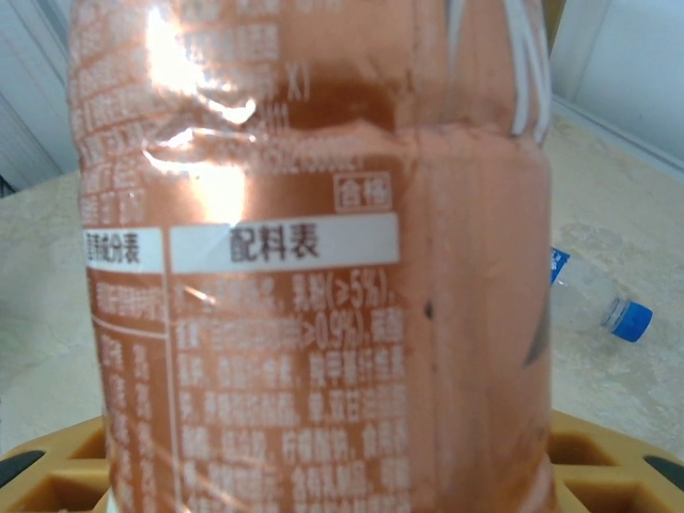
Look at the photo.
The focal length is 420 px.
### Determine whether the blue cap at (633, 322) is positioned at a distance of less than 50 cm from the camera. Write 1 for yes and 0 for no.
1

